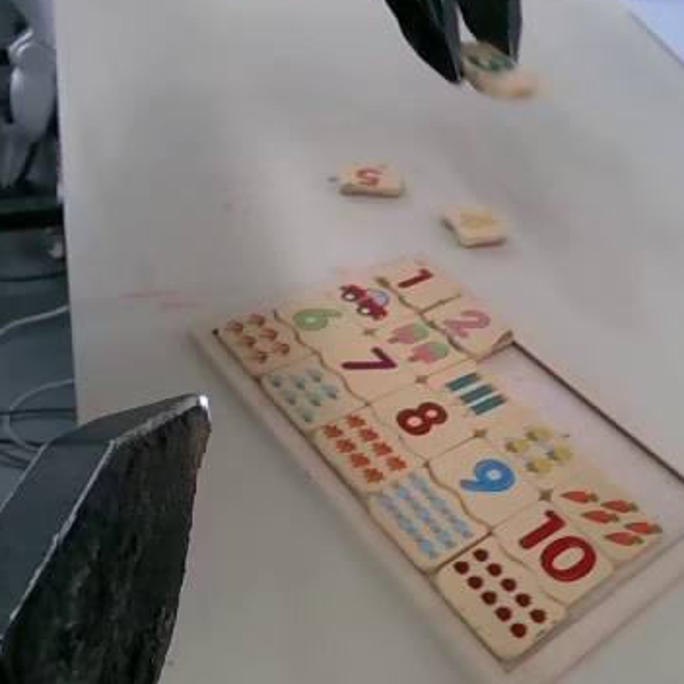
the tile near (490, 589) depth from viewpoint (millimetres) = 242
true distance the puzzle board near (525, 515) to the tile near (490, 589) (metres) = 0.034
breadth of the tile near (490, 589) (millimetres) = 36
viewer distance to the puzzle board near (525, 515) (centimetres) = 26.6
